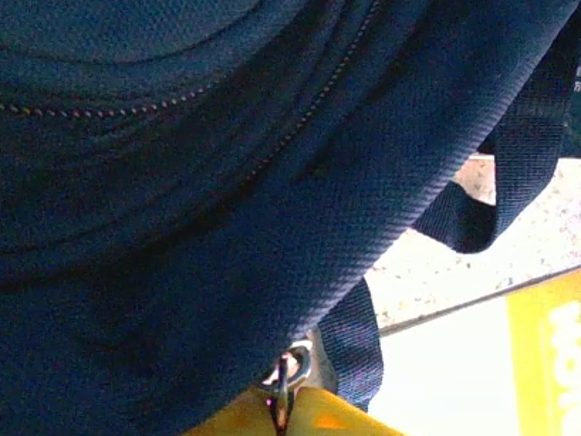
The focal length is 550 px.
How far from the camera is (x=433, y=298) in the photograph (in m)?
0.21

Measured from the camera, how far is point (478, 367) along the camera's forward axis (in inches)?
8.66

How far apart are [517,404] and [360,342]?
0.09 m

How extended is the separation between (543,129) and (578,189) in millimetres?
107

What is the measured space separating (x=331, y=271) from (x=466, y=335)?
0.489 feet

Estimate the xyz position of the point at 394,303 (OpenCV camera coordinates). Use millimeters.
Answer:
(38, 31, 202)

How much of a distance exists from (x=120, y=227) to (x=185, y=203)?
0.046ft

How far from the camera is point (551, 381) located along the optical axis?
0.780ft

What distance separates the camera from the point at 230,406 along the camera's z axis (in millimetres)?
82

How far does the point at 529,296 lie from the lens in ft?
0.76

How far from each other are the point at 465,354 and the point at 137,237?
0.15 meters

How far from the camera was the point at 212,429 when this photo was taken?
76 mm

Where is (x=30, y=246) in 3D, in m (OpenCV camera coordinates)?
(-0.052, 0.006, 0.109)

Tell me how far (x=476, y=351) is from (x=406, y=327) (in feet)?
0.12

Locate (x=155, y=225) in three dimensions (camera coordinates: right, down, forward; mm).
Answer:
(-28, 1, 113)

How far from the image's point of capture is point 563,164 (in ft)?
0.78

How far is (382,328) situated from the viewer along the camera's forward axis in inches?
7.90

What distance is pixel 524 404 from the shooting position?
0.760 ft
